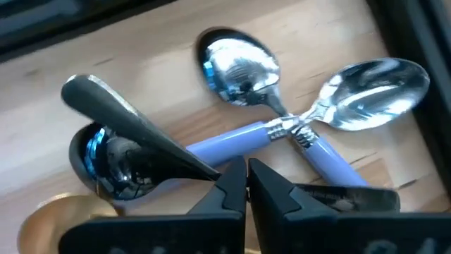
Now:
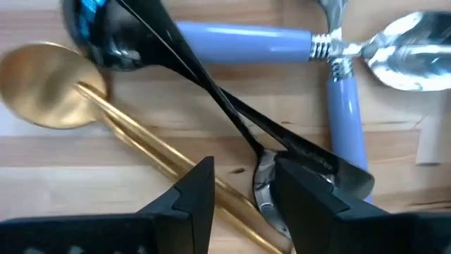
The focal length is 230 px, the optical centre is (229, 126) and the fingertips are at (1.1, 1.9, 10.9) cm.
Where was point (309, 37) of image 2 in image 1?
[262, 125]
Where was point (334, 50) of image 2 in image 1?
[289, 125]
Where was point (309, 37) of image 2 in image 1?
[263, 125]
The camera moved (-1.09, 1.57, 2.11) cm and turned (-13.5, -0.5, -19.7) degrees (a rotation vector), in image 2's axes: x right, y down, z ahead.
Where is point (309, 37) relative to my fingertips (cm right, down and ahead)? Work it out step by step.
Match in image 1: (262, 125)
Lens distortion: small
Without the rotation = (262, 125) rotated by (13.5, 0.5, 19.7) degrees = (273, 83)
Parallax in y = 83 - 37 = 46 px
Pixels from centre = 83 - 126 = -43 px
Depth = (focal length · move down - pixels from centre · move ahead) / parallax = (230 · 1.57 - (-43) · 2.11) / 46 = (361.1 - (-90.73)) / 46 = 451.83 / 46 = 9.8 cm
Right of the camera = (x - centre x) · depth / focal length = (309 - 229) · 9.8 / 230 = 3.4 cm
Down from the camera = (y - centre y) · depth / focal length = (37 - 126) · 9.8 / 230 = -3.8 cm
Offset = (right, down, depth) - fingertips = (3.4, -3.8, 9.8) - (1.1, 1.9, 10.9) = (2.3, -5.7, -1.1) cm
Is that point where the fingertips would close? no
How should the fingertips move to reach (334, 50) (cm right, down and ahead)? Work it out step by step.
Match in image 1: (289, 125)
Lens distortion: small
Without the rotation = (289, 125) rotated by (13.5, 0.5, 19.7) degrees = (298, 92)
Parallax in y = 92 - 50 = 42 px
Pixels from centre = 92 - 126 = -34 px
Depth = (focal length · move down - pixels from centre · move ahead) / parallax = (230 · 1.57 - (-34) · 2.11) / 42 = (361.1 - (-71.74)) / 42 = 432.84 / 42 = 10.3 cm
Right of the camera = (x - centre x) · depth / focal length = (334 - 229) · 10.3 / 230 = 4.7 cm
Down from the camera = (y - centre y) · depth / focal length = (50 - 126) · 10.3 / 230 = -3.4 cm
Offset = (right, down, depth) - fingertips = (4.7, -3.4, 10.3) - (1.1, 1.9, 10.9) = (3.6, -5.3, -0.6) cm
Is that point where the fingertips would close? no
